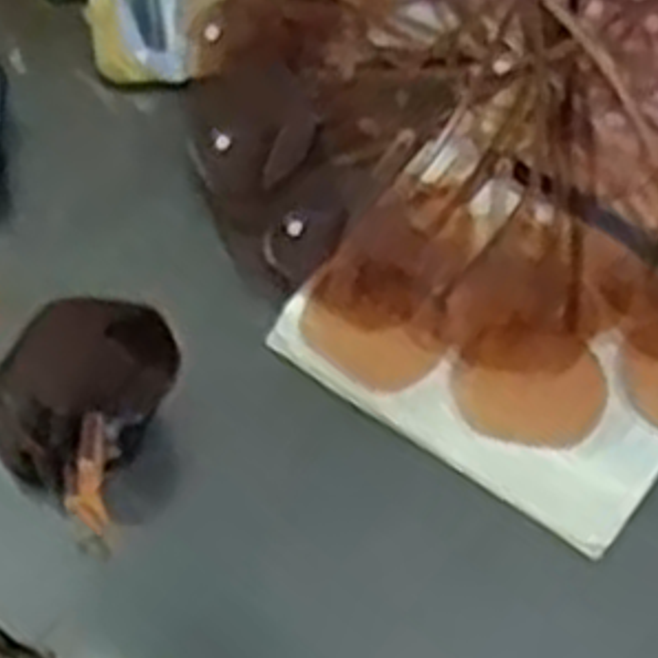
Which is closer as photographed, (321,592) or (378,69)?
(321,592)

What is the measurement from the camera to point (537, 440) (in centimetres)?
67.7

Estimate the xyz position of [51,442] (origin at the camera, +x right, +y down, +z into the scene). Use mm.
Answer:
(-113, 46, 638)

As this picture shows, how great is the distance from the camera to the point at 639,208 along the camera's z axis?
0.738 m

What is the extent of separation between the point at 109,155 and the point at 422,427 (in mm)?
204

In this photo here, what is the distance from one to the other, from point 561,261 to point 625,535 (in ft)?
0.395

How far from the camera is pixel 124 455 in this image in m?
0.665

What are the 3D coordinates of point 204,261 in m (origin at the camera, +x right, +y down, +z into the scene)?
(-0.057, -0.031, 0.722)

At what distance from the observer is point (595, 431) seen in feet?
2.234

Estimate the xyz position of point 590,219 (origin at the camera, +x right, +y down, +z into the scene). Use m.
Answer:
(0.119, -0.049, 0.741)

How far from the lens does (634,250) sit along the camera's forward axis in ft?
2.375

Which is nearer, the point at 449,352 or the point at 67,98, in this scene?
the point at 449,352

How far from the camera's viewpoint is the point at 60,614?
2.145 ft

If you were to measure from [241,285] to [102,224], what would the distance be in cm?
7.3

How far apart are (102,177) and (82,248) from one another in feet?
0.133

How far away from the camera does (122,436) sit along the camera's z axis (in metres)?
0.665

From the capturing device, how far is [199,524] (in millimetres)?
668

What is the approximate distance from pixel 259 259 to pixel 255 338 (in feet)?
0.138

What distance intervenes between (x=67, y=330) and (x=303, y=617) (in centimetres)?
15.6

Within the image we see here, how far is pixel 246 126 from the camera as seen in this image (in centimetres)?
84.8
